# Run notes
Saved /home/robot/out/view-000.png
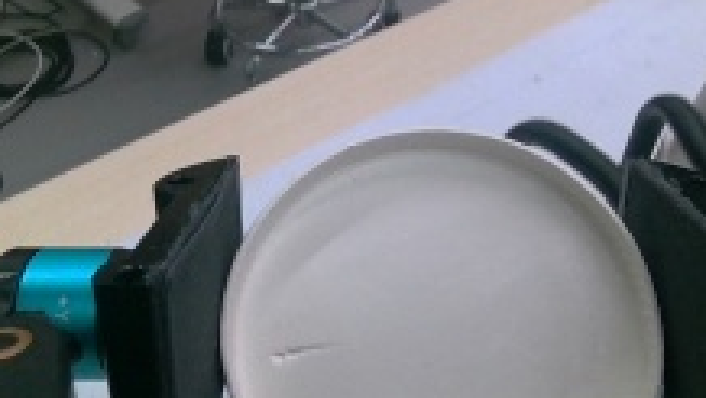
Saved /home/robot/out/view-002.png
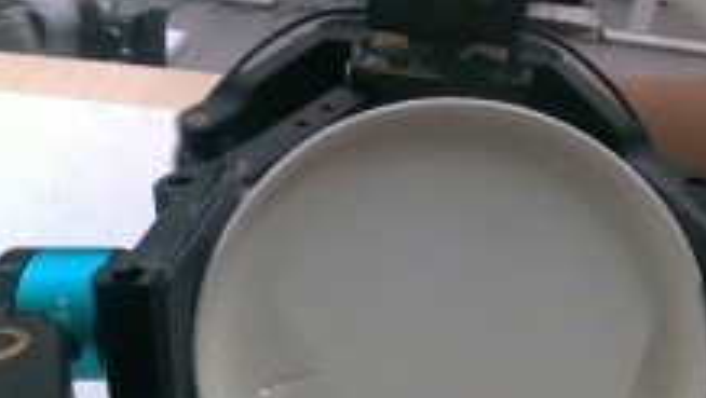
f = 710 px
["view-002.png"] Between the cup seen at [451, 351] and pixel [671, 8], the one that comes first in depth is the cup seen at [451, 351].
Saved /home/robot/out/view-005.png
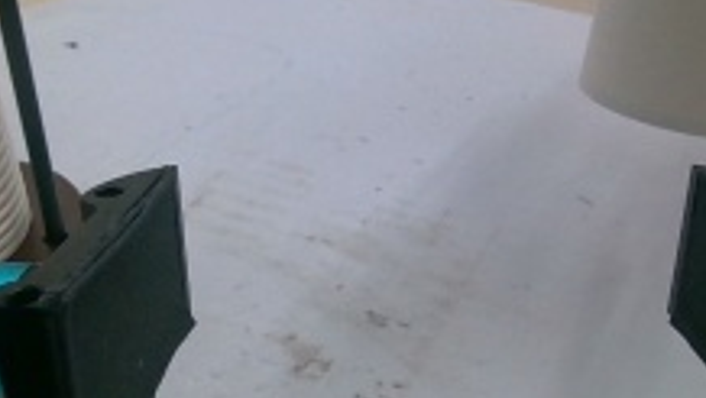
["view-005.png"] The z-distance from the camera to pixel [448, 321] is 25.0 cm.
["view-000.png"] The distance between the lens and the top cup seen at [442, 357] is 8.5 cm.
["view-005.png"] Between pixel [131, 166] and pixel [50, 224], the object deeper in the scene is pixel [131, 166].
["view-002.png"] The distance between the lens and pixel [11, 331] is 7.1 cm.
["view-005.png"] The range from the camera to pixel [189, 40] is 45.2 cm.
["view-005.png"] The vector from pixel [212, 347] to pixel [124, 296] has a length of 15.5 cm.
